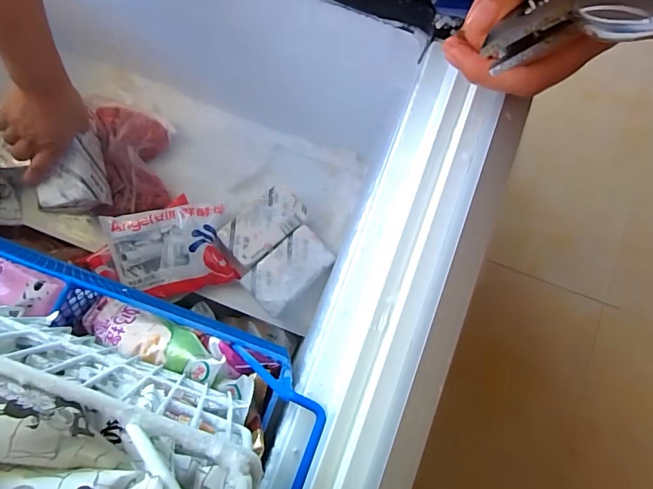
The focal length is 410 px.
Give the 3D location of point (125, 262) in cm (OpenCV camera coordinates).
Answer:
(-28.4, 2.6, 56.0)

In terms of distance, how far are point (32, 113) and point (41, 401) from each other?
38.9cm

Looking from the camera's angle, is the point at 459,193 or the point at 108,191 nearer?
the point at 459,193

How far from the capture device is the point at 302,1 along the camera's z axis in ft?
1.178

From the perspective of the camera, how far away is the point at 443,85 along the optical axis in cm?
31.2

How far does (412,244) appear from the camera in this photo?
25.9 centimetres

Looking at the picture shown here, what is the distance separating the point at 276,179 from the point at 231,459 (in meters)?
0.493

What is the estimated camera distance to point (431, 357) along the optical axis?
220 mm

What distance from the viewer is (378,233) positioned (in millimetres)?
286

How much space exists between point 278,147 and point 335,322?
0.425m

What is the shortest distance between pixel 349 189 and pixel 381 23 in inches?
10.99

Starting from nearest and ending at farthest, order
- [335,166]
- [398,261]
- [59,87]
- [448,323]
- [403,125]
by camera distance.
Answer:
[448,323] < [398,261] < [403,125] < [59,87] < [335,166]

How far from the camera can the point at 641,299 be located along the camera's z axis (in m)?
1.666

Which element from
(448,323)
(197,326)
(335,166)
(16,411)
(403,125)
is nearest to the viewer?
(16,411)

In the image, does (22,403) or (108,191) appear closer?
(22,403)

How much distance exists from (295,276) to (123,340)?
0.246 meters

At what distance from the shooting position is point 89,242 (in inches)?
23.79

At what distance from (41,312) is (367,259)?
30.5cm

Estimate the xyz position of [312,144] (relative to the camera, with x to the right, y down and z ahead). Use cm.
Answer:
(-2.2, -15.4, 63.3)

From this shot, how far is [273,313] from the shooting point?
54.0 centimetres

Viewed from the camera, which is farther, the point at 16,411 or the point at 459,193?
the point at 459,193

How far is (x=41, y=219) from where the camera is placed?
1.981 ft

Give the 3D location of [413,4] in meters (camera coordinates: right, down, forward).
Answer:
(0.067, -0.187, 0.323)
